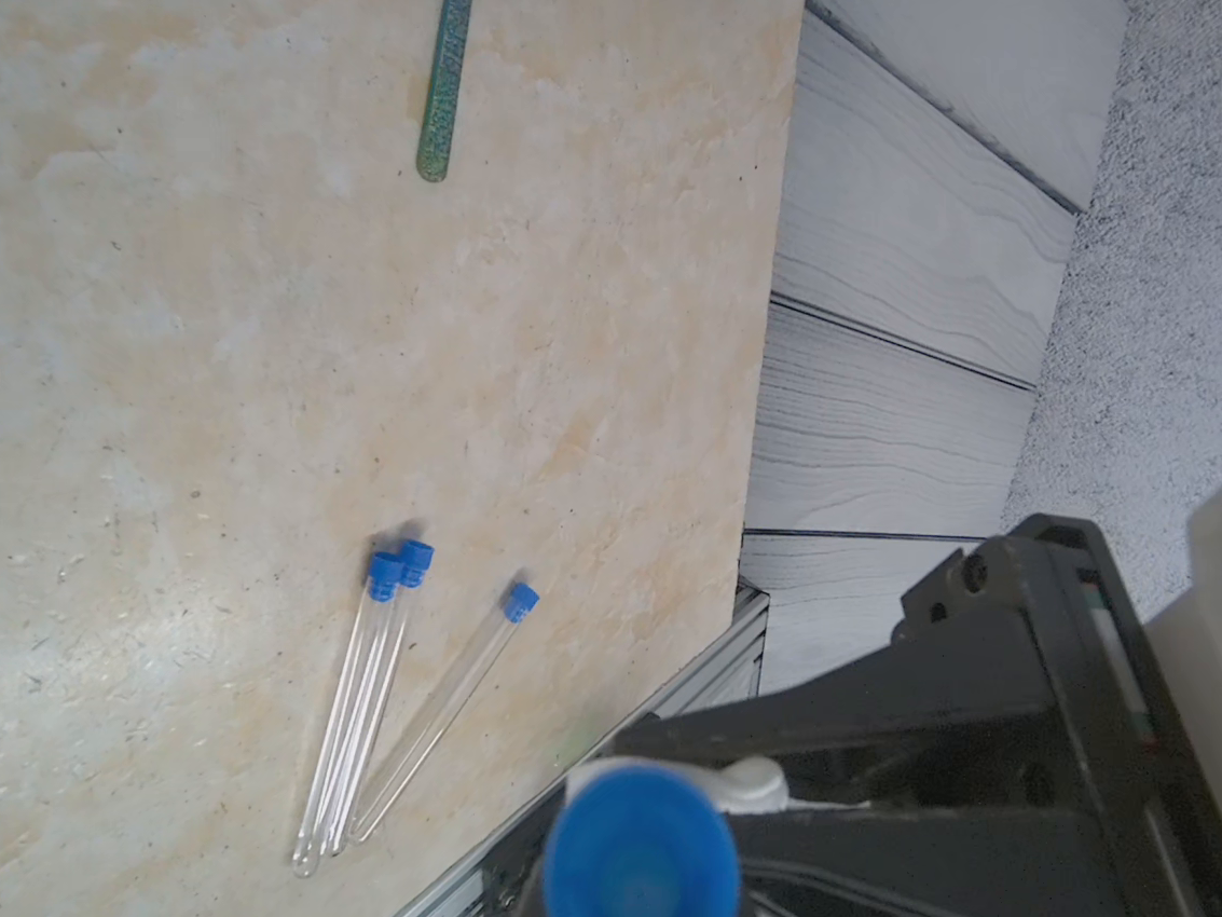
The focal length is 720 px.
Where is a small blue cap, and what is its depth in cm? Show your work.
Pixel: (680, 903)
Opposite edges: (543, 868), (739, 890)
Size in the image = sqrt((739 - 543)^2 + (890 - 868)^2) = 197 px
True size ≈ 2.0 cm
Distance from the camera = focal length * true size / size in the image = 720 * 2.0 / 197 = 7.3 cm
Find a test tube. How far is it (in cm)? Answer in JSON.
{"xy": [450, 696], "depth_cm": 43.1}
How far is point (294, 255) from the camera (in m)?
0.286
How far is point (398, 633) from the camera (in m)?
0.382
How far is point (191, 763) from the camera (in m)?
0.307
